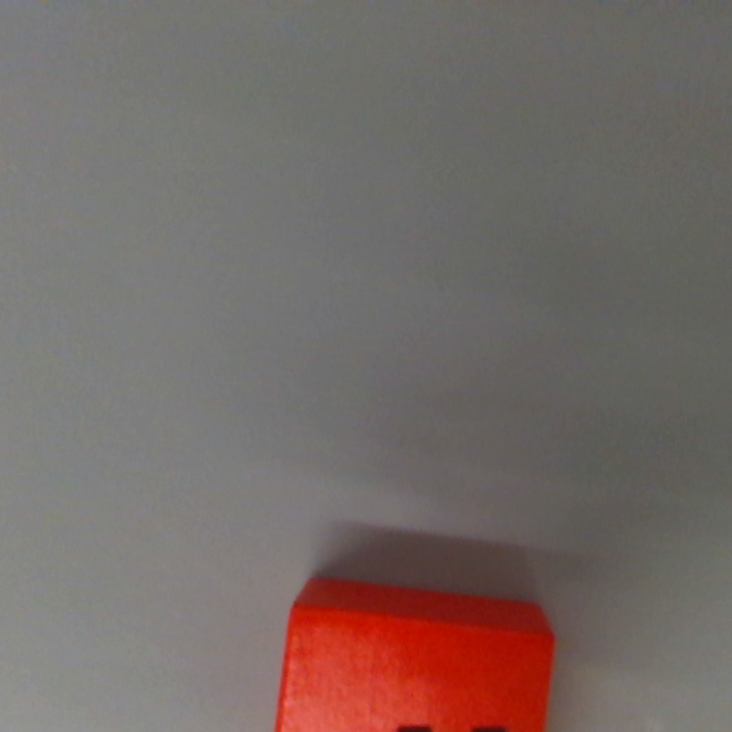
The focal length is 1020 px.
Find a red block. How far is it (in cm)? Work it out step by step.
Position in the image: (383, 658)
Opposite edges: (282, 690), (543, 721)
Apparent span = sqrt((543 - 282)^2 + (721 - 690)^2) = 263 px
Physical span ≈ 4.3 cm
Depth = focal length * physical span / apparent span = 1020 * 4.3 / 263 = 16.7 cm
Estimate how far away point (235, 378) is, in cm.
18.3
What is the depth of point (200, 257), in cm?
18.2
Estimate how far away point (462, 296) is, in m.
0.18
